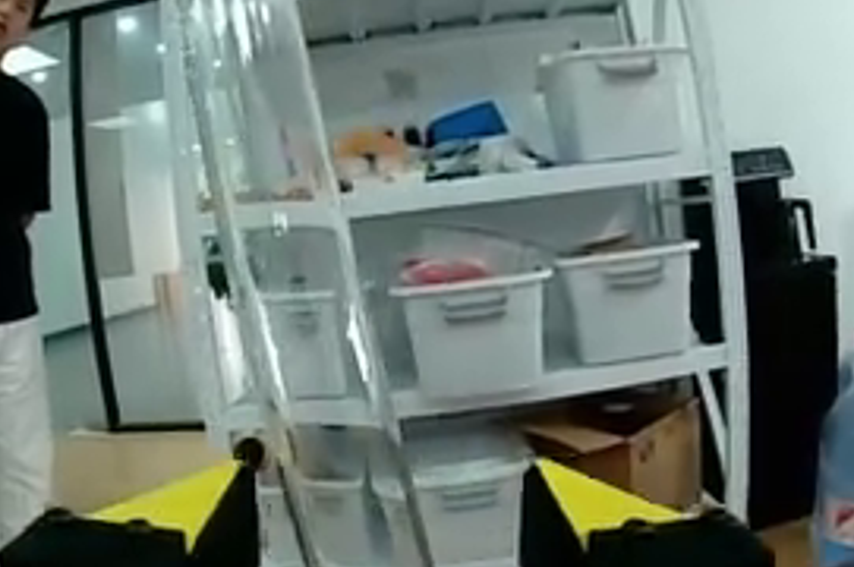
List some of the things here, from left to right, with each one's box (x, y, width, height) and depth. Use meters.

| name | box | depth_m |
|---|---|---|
| white storage shelf | [227, 346, 501, 89] | 1.299 |
| white plastic bin | [391, 268, 160, 129] | 1.225 |
| cardboard box | [520, 397, 183, 113] | 1.285 |
| white plastic bin | [539, 44, 148, 120] | 1.317 |
| white plastic bin | [558, 239, 138, 126] | 1.285 |

